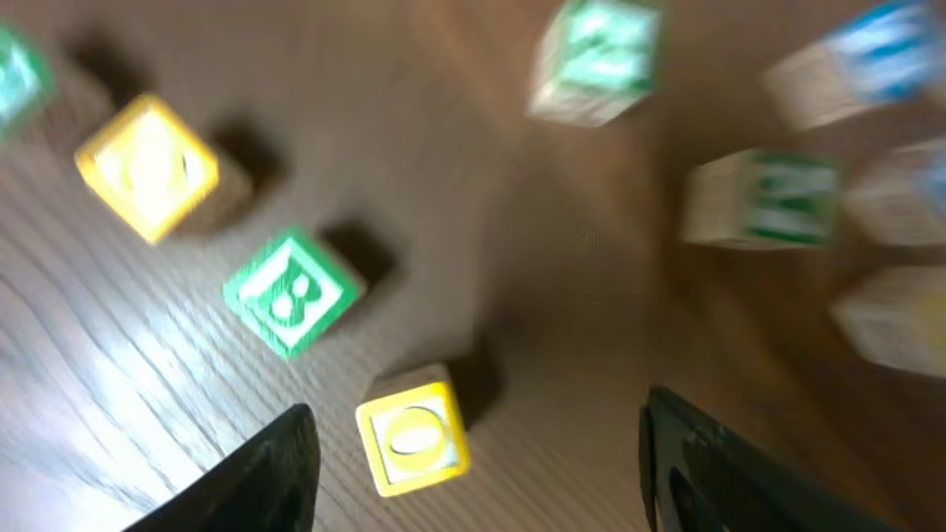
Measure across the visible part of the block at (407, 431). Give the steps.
Physical size ~ 3.0 cm
Opposite edges: (364, 444), (460, 417)
Size in the image = sqrt((460 - 364)**2 + (444 - 417)**2) = 100 px
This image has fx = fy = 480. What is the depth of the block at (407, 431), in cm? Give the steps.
Depth = focal length * physical size / size in the image = 480 * 3.0 / 100 = 14.4 cm
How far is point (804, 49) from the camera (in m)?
0.193
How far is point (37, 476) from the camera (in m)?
0.163
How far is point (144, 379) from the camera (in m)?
0.167
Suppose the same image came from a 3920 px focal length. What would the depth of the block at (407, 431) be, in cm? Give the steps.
Depth = focal length * physical size / size in the image = 3920 * 3.0 / 100 = 117.6 cm
